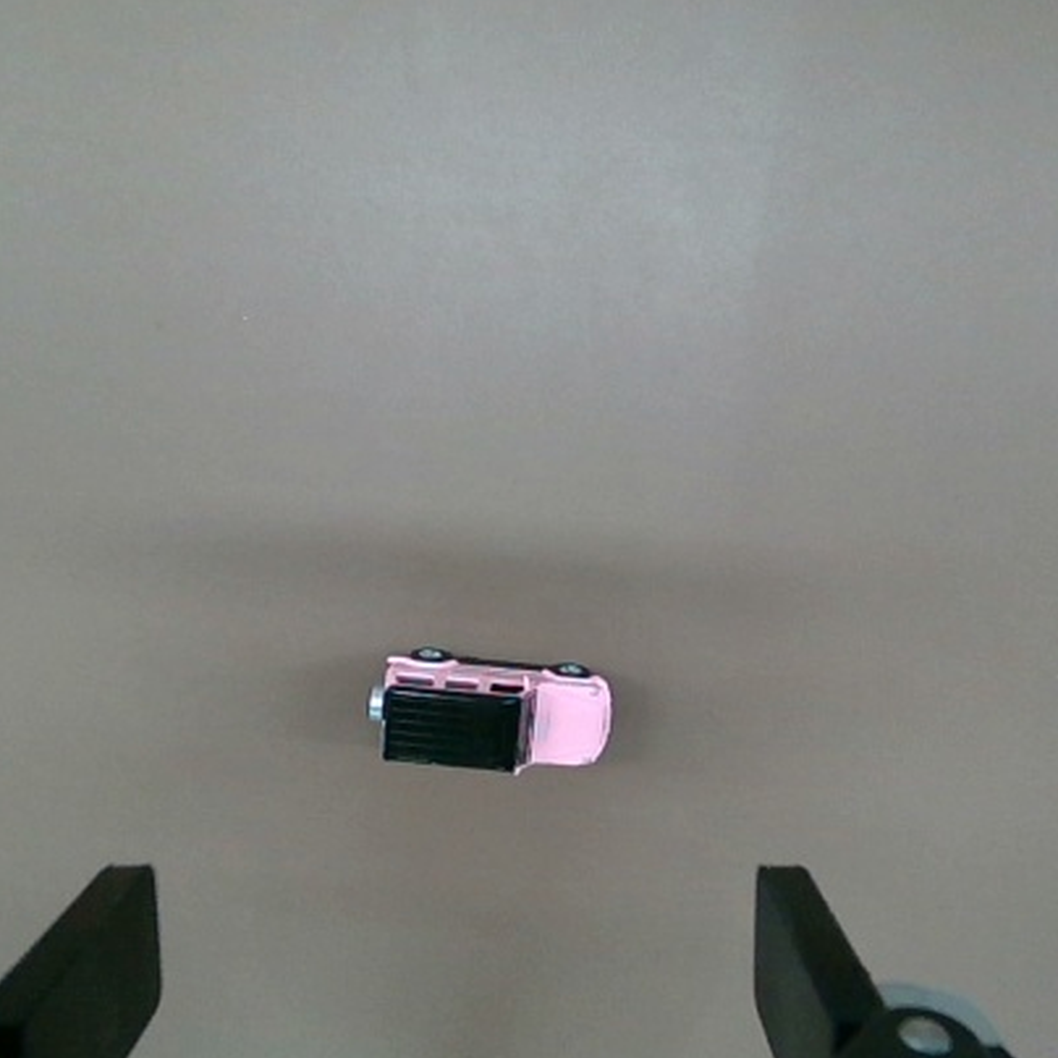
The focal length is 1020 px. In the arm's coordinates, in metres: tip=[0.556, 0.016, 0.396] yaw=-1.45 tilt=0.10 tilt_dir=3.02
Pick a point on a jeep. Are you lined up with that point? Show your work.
Jeep: at (491, 716)
Where the gripper would land: (522, 480)
Error right in the picture ≈ -0.017 m
Error up in the picture ≈ -0.116 m
Picture right, in the arm's axes = (cos(yaw), sin(yaw)) = (cos(-1.45), sin(-1.45)) = (0.121, -0.993)
Picture up, in the arm's axes = (-sin(yaw), cos(yaw)) = (0.993, 0.121)
Move = error right · picture right + error up · picture up = -0.017 · (0.121, -0.993) + (-0.116) · (0.993, 0.121) = (-0.117, 0.003) m
New position = tip + move = (0.556, 0.016) + (-0.117, 0.003) = (0.439, 0.019) m
Length of the move = √((-0.117)² + 0.003²) = 0.117 m
Lined up (within 0.02 m)? 0.117 ≥ 0.02, so no
